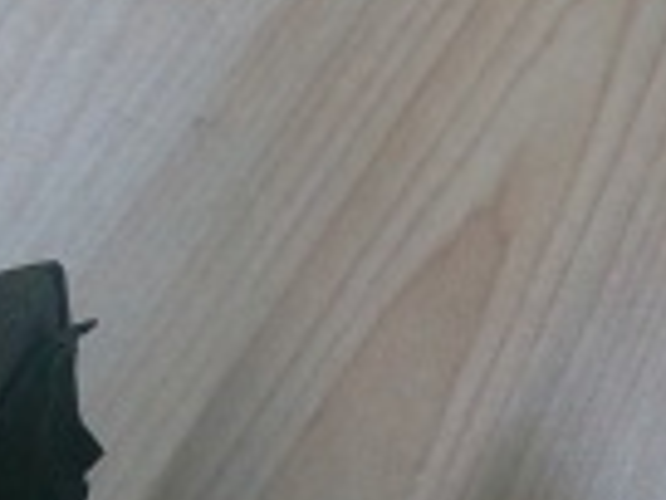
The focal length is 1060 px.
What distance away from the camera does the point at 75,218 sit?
13.0 cm

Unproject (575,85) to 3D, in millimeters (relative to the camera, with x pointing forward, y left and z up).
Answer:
(146, -33, 22)

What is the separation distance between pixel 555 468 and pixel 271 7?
0.071m

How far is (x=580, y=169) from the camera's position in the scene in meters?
0.140

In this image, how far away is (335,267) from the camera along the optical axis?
130mm

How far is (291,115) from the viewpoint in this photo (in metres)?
0.139

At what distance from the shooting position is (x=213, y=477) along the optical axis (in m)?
0.118

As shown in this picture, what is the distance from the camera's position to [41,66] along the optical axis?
139mm

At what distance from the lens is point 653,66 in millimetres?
149

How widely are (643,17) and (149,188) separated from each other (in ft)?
0.241

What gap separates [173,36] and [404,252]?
42 millimetres

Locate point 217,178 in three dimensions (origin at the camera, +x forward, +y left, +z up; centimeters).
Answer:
(13.4, 1.4, 0.9)

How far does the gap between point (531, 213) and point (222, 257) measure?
1.56 inches

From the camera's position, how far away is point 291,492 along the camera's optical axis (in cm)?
11.8

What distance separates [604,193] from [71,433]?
0.078 metres

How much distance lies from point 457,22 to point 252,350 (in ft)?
0.182

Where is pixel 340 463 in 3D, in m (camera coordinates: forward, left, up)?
(0.120, -0.001, -0.025)

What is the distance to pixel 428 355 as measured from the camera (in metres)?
0.127
